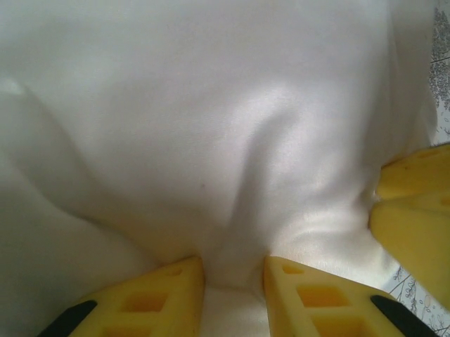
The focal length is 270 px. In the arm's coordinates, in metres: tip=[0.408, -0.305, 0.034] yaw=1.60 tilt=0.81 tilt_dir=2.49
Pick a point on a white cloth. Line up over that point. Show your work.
White cloth: pixel (226, 133)
Going straight down, the gripper lands at: (232, 269)
Offset right in the image ≈ -0.006 m
Offset up in the image ≈ 0.045 m
Image right, in the arm's axes = (cos(yaw), sin(yaw)) = (cos(1.60), sin(1.60)) = (-0.029, 1.000)
Image up, in the arm's axes = (-sin(yaw), cos(yaw)) = (-1.000, -0.029)
Move = offset right * image right + offset up * image up = -0.006 * (-0.029, 1.000) + 0.045 * (-1.000, -0.029) = (-0.045, -0.007) m
Target = tip + move = (0.408, -0.305) + (-0.045, -0.007) = (0.363, -0.312) m
Length of the move = sqrt((-0.045)^2 + (-0.007)^2) = 0.046 m
Lined up before moving (within 0.02 m)? 0.046 >= 0.02, so no
